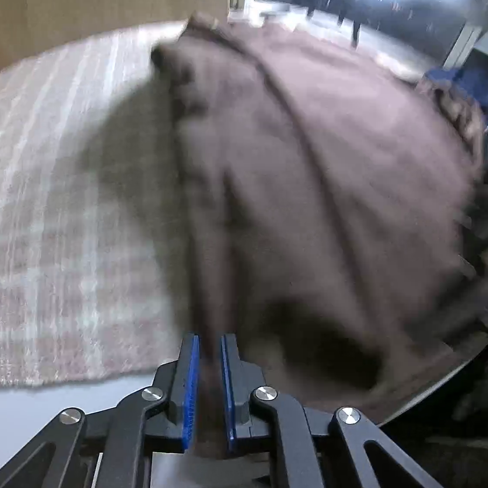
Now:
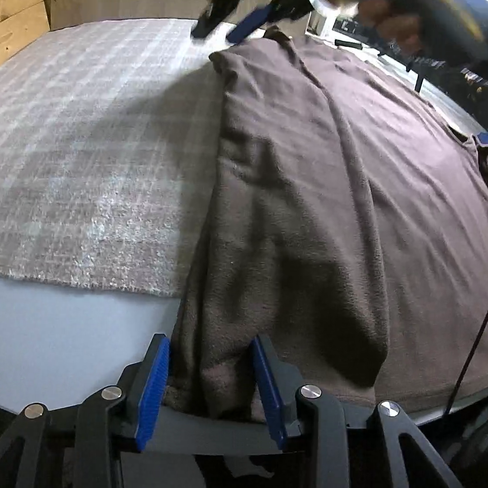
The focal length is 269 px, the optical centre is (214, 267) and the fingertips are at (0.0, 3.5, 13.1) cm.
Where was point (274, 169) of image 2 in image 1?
[242, 204]
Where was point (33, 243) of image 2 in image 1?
[36, 345]
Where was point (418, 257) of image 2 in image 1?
[399, 240]
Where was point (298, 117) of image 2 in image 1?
[251, 125]
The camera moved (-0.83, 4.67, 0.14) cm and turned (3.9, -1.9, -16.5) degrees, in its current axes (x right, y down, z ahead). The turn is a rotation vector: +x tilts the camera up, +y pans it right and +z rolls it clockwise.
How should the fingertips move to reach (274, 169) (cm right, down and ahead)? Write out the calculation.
Match in image 1: (242, 204)
Lens distortion: too large to triangulate
Depth: about 16.6 cm
Right of the camera: about 4.0 cm
Down from the camera: about -6.5 cm
From the fingertips = (right, down, depth) - fingertips = (4.0, -6.5, 16.6) - (0.0, 3.5, 13.1) = (4.0, -10.0, 3.5) cm
Is that point where the fingertips would close? no
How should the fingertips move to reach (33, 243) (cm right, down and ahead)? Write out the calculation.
Match in image 1: (36, 345)
Lens distortion: too large to triangulate
Depth: about 15.7 cm
Right of the camera: about -12.7 cm
Down from the camera: about -1.7 cm
From the fingertips = (right, down, depth) - fingertips = (-12.7, -1.7, 15.7) - (0.0, 3.5, 13.1) = (-12.7, -5.2, 2.6) cm
Is that point where the fingertips would close? no
